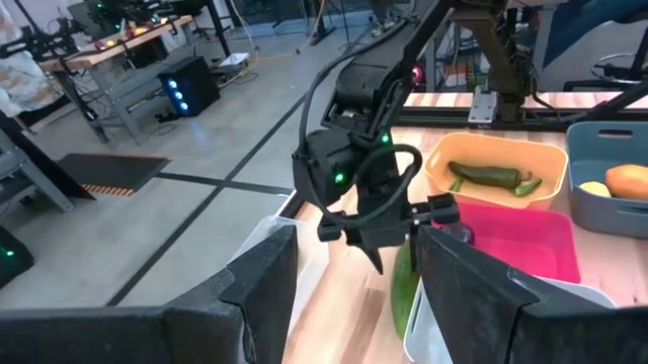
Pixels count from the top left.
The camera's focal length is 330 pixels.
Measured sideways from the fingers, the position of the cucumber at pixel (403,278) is 9.4 cm right.
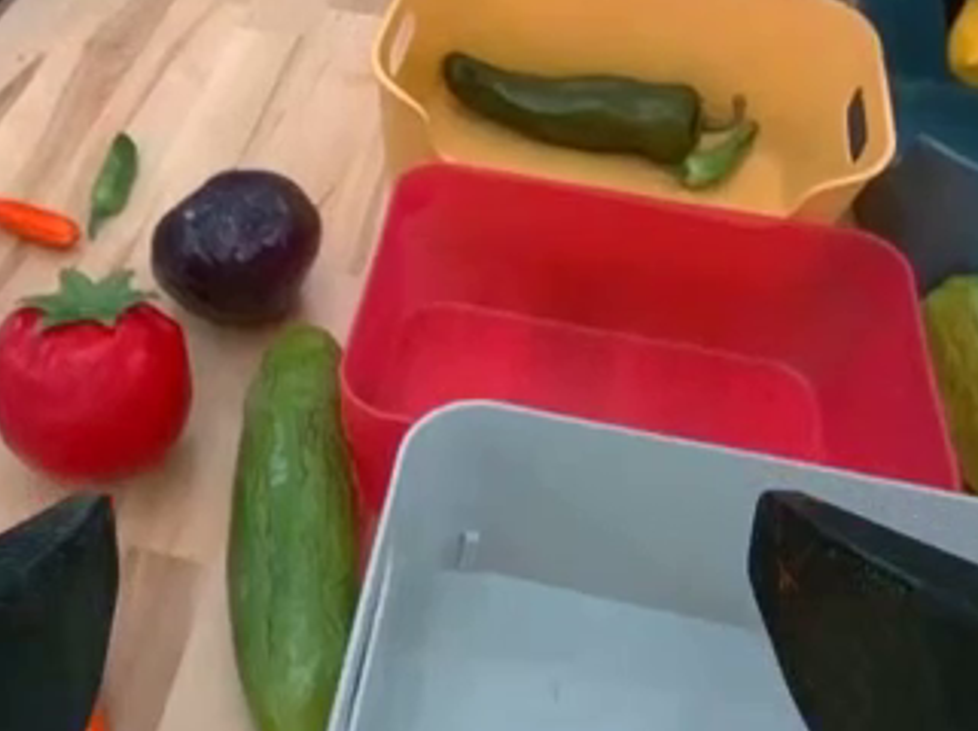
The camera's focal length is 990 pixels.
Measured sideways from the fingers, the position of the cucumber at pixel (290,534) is 2.7 cm left.
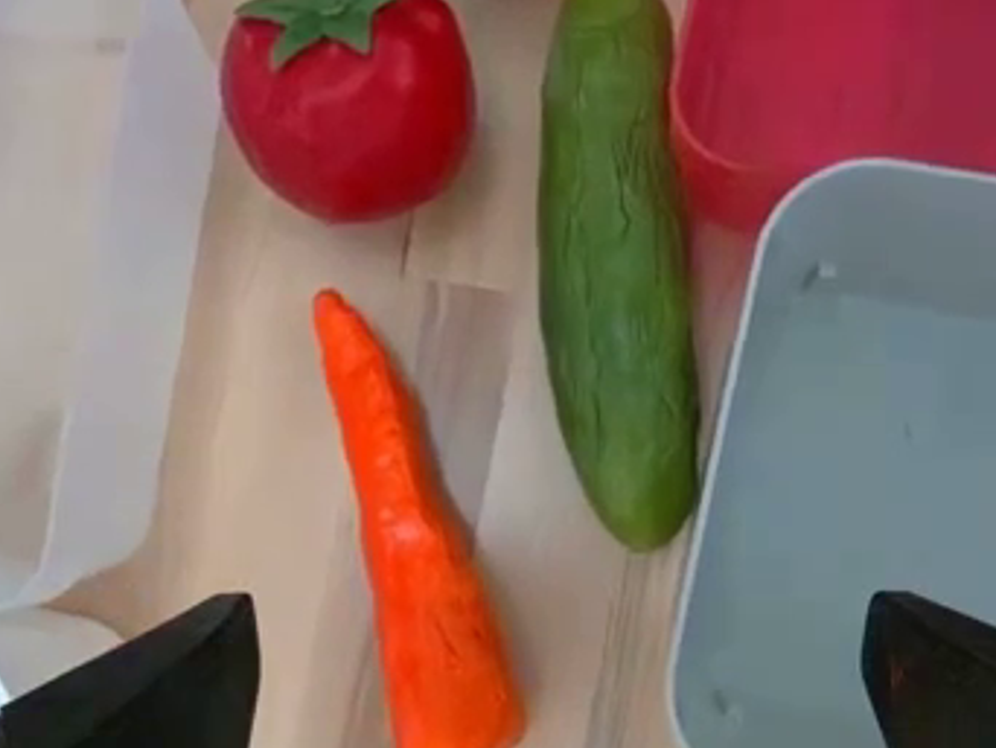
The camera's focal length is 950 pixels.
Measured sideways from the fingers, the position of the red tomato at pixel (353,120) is 4.1 cm left.
